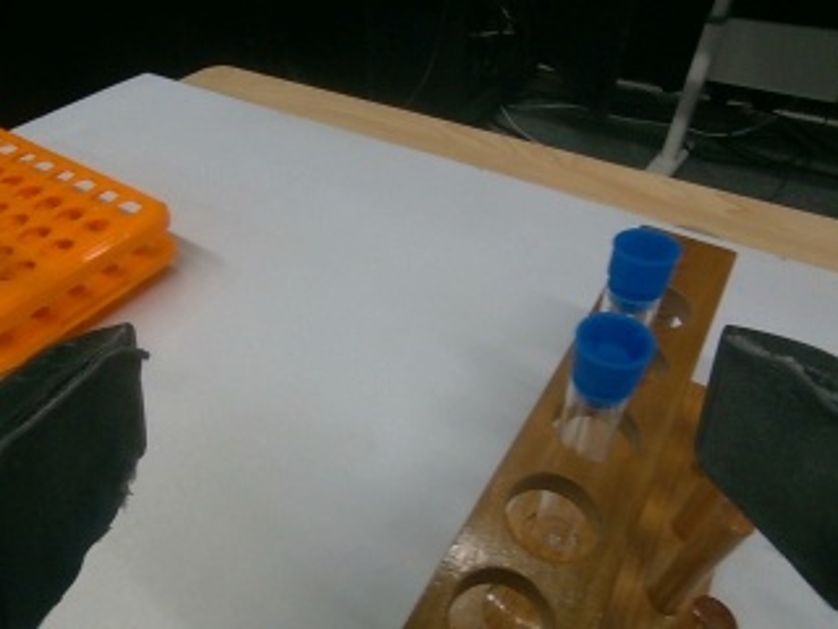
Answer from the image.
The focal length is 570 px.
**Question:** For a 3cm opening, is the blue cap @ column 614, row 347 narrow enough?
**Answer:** Yep

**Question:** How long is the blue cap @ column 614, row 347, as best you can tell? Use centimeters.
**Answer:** 2.0

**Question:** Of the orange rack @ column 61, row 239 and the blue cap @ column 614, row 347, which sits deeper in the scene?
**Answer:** orange rack

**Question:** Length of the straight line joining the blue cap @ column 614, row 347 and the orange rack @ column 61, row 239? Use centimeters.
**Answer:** 28.1

